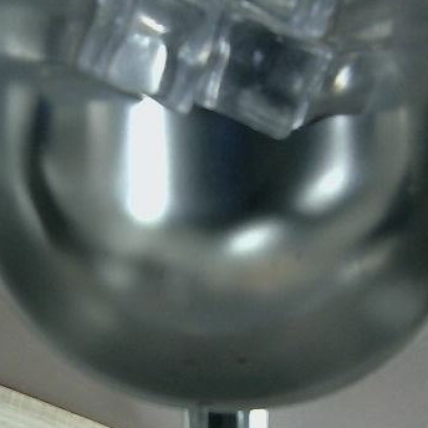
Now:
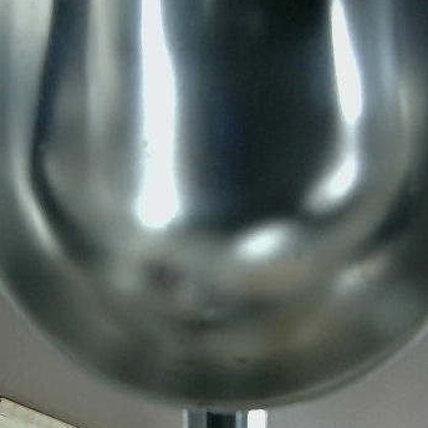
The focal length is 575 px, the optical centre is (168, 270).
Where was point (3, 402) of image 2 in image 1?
out of view
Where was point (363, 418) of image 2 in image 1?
[347, 397]
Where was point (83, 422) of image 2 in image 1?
[62, 401]
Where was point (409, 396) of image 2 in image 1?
[394, 376]
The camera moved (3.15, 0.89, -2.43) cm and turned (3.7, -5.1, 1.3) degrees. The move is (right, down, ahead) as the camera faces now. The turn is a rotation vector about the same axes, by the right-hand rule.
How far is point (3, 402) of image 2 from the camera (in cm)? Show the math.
Match in image 1: out of view, so can't triangulate
Depth ≈ 48.4 cm
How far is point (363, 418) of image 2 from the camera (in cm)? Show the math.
Match in image 1: (347, 397)
Lens distortion: small
Without the rotation = (347, 397) rotated by (-3.7, 5.1, -1.3) degrees = (412, 437)
Parallax in x = 412 − 363 = 49 px
Pixels from centre = 412 − 168 = 244 px
Depth = (focal length × move right − pixels from centre × move ahead) / parallax = (575 × 3.15 − 244 × (-2.43)) / 49 = (1811.25 − (-592.92)) / 49 = 2404.17 / 49 = 49.1 cm
